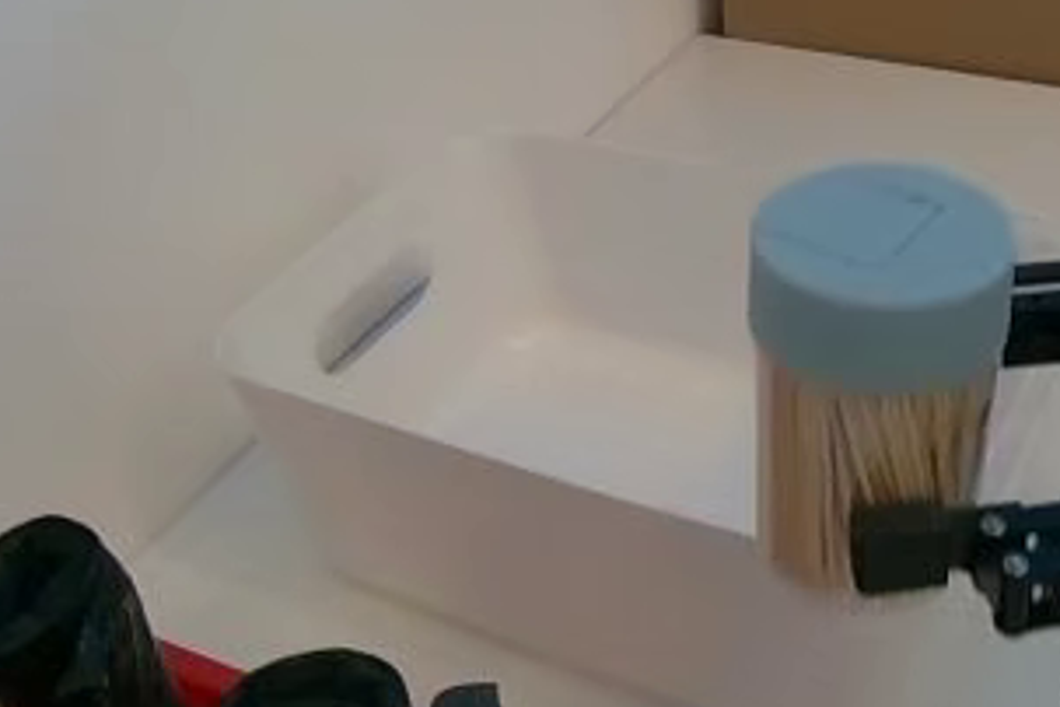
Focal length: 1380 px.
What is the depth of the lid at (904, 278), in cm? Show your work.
Actual size ≈ 4.7 cm
Endpoints: (750, 278), (1012, 278)
Size in pixels = 1012 − 750 = 262 px
Distance from the camera = focal length × actual size / size in pixels = 1380 × 4.7 / 262 = 24.8 cm
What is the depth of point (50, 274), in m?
0.533
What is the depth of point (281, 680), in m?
0.333
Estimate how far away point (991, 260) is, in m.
0.249
